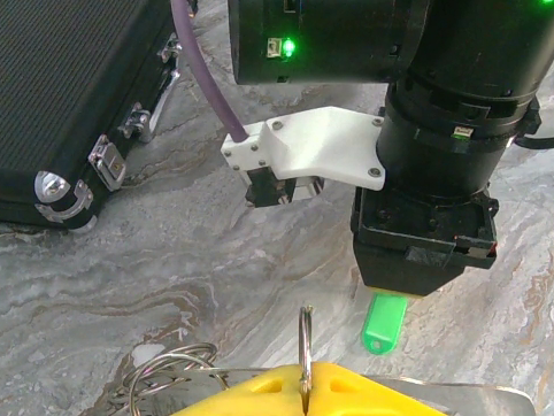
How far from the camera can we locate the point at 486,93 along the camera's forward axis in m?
0.164

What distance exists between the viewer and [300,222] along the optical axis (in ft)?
1.134

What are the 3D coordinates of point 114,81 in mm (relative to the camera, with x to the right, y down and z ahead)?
(-128, -100, 363)

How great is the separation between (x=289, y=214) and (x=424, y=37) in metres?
0.206

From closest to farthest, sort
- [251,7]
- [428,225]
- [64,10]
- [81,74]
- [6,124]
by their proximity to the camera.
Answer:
[251,7], [428,225], [6,124], [81,74], [64,10]

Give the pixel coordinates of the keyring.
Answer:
(306, 341)

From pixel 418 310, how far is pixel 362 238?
122 millimetres

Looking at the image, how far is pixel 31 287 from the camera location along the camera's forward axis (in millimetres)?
338

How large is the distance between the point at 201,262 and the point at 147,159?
119 millimetres

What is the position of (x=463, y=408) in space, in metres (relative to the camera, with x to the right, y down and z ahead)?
(0.111, 0.119, 0.258)

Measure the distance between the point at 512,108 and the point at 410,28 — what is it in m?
0.058

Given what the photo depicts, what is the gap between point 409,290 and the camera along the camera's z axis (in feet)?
0.831

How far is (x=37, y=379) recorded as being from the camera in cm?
29.8

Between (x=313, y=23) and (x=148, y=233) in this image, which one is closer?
(x=313, y=23)

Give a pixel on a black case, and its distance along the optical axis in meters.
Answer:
[27,71], 0.373 meters

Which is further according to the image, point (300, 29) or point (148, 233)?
point (148, 233)

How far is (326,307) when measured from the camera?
30.5cm

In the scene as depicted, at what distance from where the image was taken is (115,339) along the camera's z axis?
30.8 centimetres

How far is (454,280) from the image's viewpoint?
30.5cm
